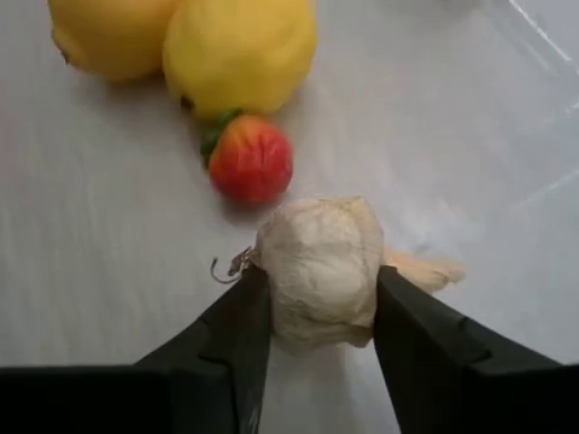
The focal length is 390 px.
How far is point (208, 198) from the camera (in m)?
0.161
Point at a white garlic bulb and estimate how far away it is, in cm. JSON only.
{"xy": [319, 270], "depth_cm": 9.8}
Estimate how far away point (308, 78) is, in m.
0.182
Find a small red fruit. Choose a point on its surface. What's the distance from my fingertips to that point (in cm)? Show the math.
Where the fingertips would meet: pixel (318, 287), depth ≈ 10.9 cm
Small red fruit: pixel (252, 159), depth ≈ 13.9 cm
Ahead = object depth - fingertip depth = 13.9 - 10.9 = 3.0 cm
Right of the fingertips ≈ -2.0 cm
Down from the fingertips ≈ -4.0 cm
Straight-line distance = sqrt(ahead^2 + right^2 + down^2) = sqrt(3.0^2 + (-2.0)^2 + (-4.0)^2) = 5.4 cm
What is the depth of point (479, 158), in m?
0.168
